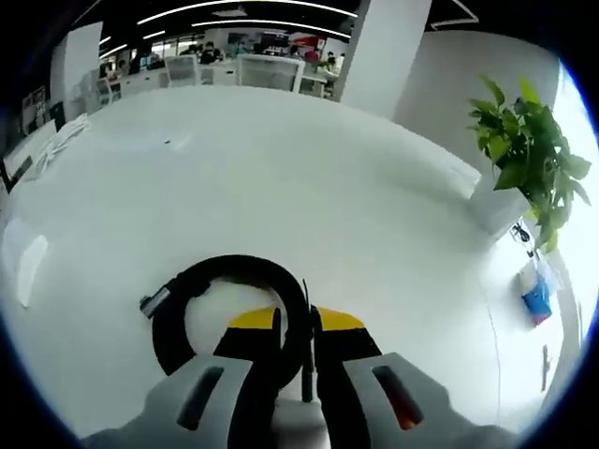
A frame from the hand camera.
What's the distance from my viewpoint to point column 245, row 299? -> Measured from the camera, point column 245, row 299 is 132 mm away.
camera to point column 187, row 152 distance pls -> The distance from the camera to point column 187, row 152 is 269 mm.
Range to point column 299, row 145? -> The camera's distance to point column 299, row 145 comes out to 348 mm.
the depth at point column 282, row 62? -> Measured from the camera, point column 282, row 62 is 993 mm away.
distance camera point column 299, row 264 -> The camera sees point column 299, row 264 at a depth of 176 mm.
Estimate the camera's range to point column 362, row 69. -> The distance from the camera to point column 362, row 69 is 1822 mm.
